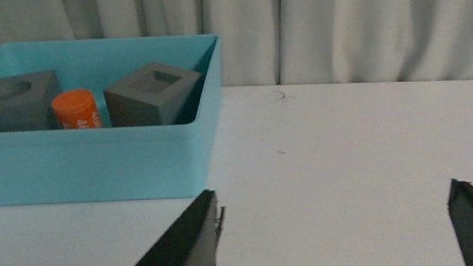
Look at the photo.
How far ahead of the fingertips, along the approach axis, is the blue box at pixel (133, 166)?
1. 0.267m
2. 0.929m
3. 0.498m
1
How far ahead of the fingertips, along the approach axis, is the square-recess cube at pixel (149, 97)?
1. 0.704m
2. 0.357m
2
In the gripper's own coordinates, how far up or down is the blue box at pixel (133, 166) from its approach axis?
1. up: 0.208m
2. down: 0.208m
2
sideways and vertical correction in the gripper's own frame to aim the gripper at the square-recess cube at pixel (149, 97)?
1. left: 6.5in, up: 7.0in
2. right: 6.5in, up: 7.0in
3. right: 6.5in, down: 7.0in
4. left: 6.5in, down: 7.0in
4
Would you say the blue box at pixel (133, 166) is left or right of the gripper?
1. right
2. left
2
